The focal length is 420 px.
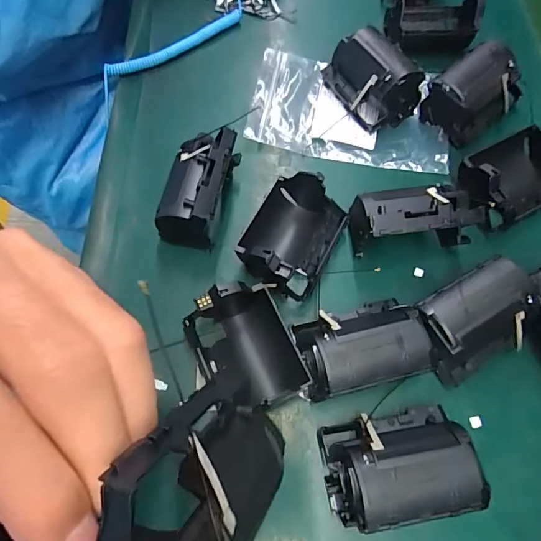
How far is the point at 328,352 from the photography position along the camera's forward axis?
0.217m

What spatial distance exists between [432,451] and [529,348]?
106 mm

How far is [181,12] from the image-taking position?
38.8 centimetres

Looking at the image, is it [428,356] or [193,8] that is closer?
[428,356]

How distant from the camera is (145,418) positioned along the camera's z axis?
0.120m

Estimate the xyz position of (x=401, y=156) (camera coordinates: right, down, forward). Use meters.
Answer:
(0.100, -0.087, 0.316)

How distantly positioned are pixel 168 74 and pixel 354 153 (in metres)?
0.177

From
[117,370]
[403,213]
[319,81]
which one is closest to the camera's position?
[117,370]

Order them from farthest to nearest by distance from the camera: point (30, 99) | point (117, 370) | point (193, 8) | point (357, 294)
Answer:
point (30, 99), point (193, 8), point (357, 294), point (117, 370)

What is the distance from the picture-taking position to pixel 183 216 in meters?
0.250

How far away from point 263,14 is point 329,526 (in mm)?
405

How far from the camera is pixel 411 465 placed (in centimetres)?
19.5

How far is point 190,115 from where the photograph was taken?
33.2 cm

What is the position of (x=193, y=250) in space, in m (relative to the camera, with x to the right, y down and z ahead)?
(-0.053, -0.013, 0.286)

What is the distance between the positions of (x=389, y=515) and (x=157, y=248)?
0.681 feet

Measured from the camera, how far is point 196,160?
0.265 meters

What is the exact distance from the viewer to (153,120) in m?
0.332

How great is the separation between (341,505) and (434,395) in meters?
0.083

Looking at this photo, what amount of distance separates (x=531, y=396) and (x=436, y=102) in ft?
0.697

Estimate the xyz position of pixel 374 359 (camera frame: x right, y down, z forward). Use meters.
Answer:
(0.054, 0.046, 0.215)

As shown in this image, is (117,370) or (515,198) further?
(515,198)

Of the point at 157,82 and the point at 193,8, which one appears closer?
the point at 157,82

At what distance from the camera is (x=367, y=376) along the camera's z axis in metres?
0.214
